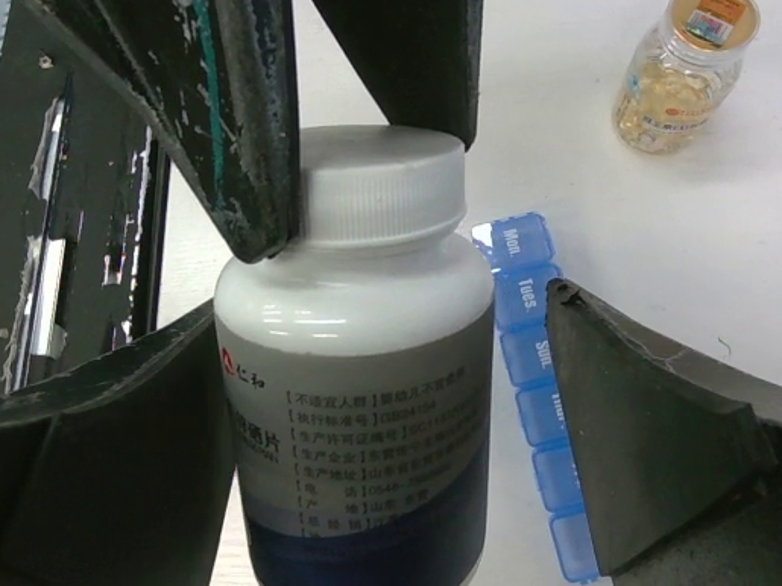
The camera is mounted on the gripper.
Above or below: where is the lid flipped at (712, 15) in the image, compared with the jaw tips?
In the image, the lid flipped at (712, 15) is above the jaw tips.
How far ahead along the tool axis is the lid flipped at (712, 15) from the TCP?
Roughly 15.2 cm.
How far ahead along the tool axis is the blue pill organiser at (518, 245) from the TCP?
Roughly 10.3 cm.
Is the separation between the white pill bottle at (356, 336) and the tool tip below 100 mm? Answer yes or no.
yes
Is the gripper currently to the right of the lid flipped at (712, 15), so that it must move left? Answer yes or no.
no
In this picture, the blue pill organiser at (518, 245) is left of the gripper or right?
I'm going with right.
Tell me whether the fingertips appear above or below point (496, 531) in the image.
The fingertips appear above point (496, 531) in the image.
